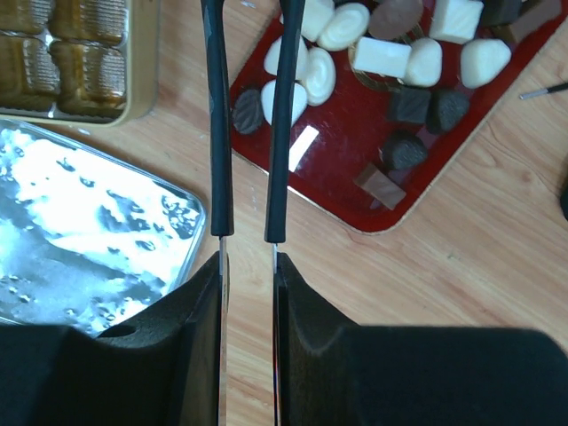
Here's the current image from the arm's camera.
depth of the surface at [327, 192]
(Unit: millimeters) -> About 309mm.
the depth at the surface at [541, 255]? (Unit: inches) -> About 14in.
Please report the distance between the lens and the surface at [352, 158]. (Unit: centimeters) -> About 30cm.
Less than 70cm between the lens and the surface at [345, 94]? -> Yes.
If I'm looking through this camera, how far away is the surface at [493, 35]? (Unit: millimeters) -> About 274mm.
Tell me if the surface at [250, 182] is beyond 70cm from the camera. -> No.
